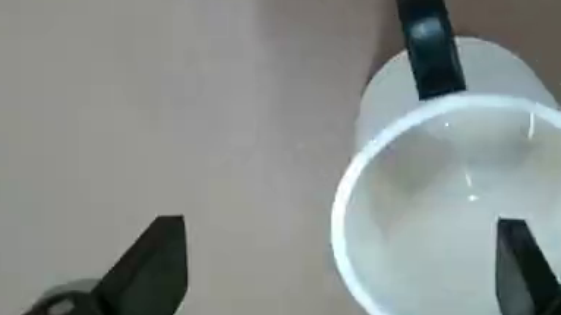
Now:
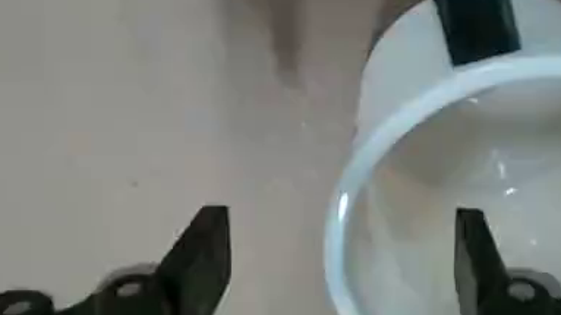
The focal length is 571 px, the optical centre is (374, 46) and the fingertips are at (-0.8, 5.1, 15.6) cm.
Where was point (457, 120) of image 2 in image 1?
[434, 139]
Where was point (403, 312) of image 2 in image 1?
[394, 285]
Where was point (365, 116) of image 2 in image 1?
[359, 133]
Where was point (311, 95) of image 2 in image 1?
[321, 115]
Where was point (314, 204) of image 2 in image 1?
[319, 199]
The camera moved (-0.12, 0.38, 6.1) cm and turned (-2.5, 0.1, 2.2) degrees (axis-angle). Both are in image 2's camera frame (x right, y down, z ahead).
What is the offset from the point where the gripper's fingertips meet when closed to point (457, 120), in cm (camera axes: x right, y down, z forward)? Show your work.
Match in image 1: (434, 139)
Lens distortion: small
Corrected for the turn = (434, 139) rotated by (2.5, -0.1, -2.2) degrees = (436, 111)
Disparity in x = 436 - 457 = -21 px
Pixels from centre = 436 - 374 = 62 px
Depth = (focal length · move right - pixels from centre · move ahead) / disparity = (571 · (-0.12) - 62 · 6.1) / (-21) = (-68.52 - 378.2) / (-21) = -446.72 / (-21) = 21.3 cm
Right of the camera = (x - centre x) · depth / focal length = (457 - 374) · 21.3 / 571 = 3.1 cm
Down from the camera = (y - centre y) · depth / focal length = (120 - 46) · 21.3 / 571 = 2.8 cm
Offset = (right, down, depth) - fingertips = (3.1, 2.8, 21.3) - (-0.8, 5.1, 15.6) = (3.9, -2.3, 5.7) cm
Would the fingertips close on that exact spot? no
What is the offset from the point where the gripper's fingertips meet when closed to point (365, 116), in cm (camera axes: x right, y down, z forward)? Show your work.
Match in image 1: (359, 133)
Lens distortion: small
Corrected for the turn = (359, 133) rotated by (2.5, -0.1, -2.2) degrees = (361, 108)
Disparity in y = 108 - 116 = -8 px, too small to triangulate
Depth ≈ 14.1 cm
Right of the camera = (x - centre x) · depth / focal length = (365 - 374) · 14.1 / 571 = -0.2 cm
Down from the camera = (y - centre y) · depth / focal length = (116 - 46) · 14.1 / 571 = 1.7 cm
Offset = (right, down, depth) - fingertips = (-0.2, 1.7, 14.1) - (-0.8, 5.1, 15.6) = (0.6, -3.4, -1.5) cm
Would the fingertips close on that exact spot? no
